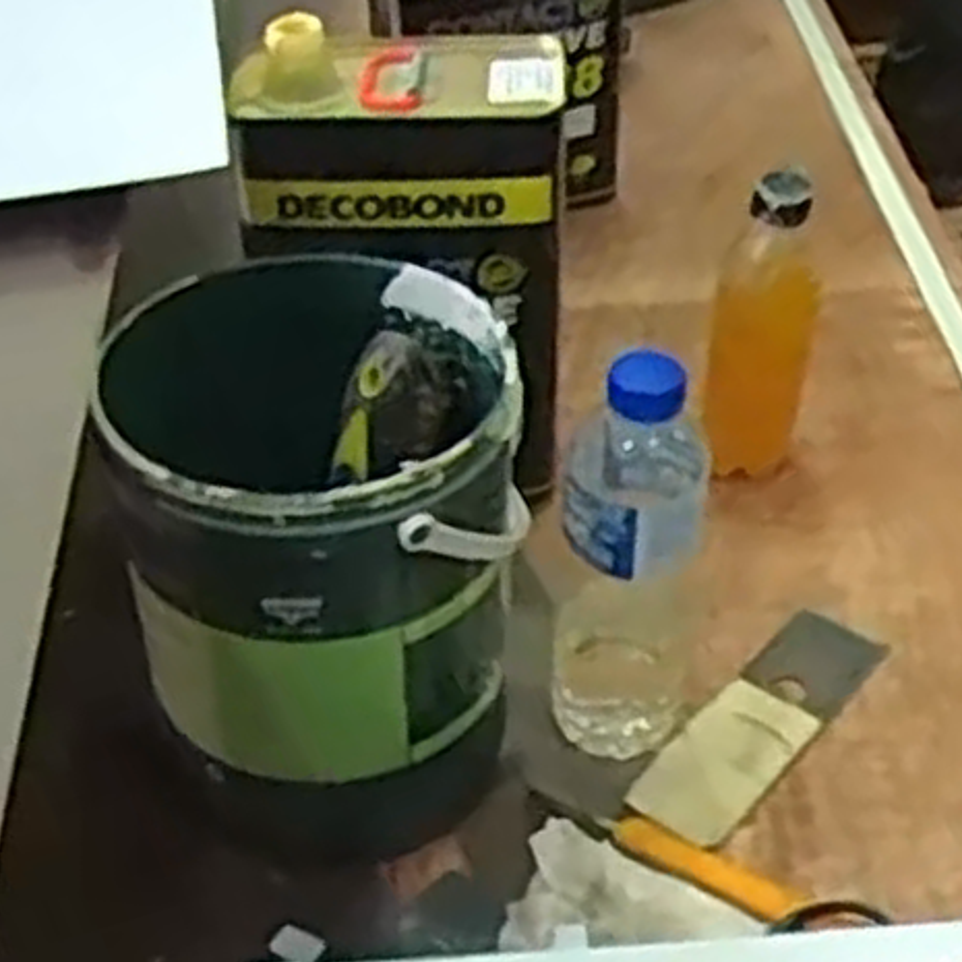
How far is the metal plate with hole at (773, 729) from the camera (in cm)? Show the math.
Endpoints: (843, 626), (664, 826)
True span ≈ 13.3 cm
Span in pixels = sqrt((843 - 664)^2 + (826 - 626)^2) = 268 px
Focal length ≈ 1520 px
Depth = focal length * true span / span in pixels = 1520 * 13.3 / 268 = 75.4 cm
